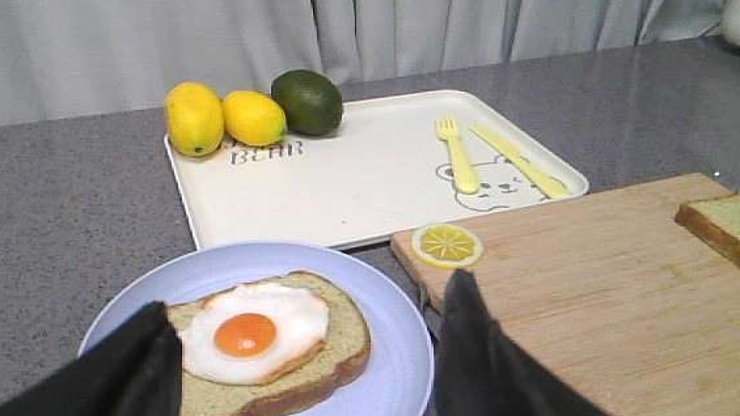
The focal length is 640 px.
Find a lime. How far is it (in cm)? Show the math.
Pixel: (308, 94)
Endpoints: (293, 71), (326, 132)
Span in pixels = √((326 − 293)² + (132 − 71)²) = 69 px
True span ≈ 7.6 cm
Distance from the camera = focal length × true span / span in pixels = 640 × 7.6 / 69 = 70.5 cm
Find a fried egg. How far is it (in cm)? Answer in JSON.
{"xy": [256, 332], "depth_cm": 41.5}
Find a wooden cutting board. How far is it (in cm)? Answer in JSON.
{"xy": [607, 291], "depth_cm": 48.2}
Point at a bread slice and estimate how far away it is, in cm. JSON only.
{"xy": [218, 412], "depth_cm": 38.0}
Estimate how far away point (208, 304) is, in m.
0.450
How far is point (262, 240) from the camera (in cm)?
50.8
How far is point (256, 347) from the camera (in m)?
0.408
